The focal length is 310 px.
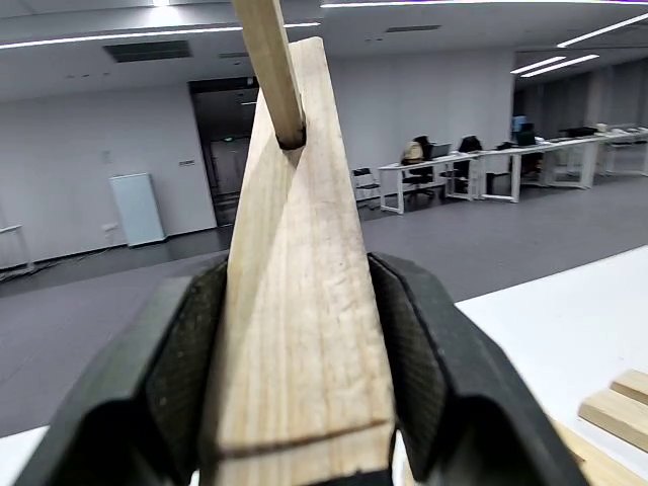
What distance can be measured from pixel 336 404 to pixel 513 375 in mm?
35

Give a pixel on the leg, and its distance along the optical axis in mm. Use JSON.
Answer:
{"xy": [300, 304], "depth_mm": 80}

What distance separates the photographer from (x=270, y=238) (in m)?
0.10

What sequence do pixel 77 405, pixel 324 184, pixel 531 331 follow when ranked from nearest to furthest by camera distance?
pixel 77 405
pixel 324 184
pixel 531 331

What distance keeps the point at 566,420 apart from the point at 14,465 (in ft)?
1.95

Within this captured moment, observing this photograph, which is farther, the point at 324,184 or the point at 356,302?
the point at 324,184

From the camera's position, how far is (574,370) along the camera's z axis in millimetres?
364

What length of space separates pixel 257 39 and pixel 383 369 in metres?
0.10

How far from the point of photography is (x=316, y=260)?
0.288ft

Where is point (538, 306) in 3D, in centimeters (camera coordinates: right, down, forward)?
(35.4, 8.7, 49.4)

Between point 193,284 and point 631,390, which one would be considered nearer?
point 193,284

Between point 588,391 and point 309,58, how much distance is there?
429 mm

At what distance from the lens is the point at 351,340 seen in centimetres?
7.2

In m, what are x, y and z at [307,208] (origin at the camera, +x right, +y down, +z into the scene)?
(-0.004, -0.015, 0.101)

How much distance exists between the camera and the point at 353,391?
0.07 m

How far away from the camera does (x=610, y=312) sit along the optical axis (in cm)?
45.6

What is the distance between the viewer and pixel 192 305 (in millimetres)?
71

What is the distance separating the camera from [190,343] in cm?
6.8
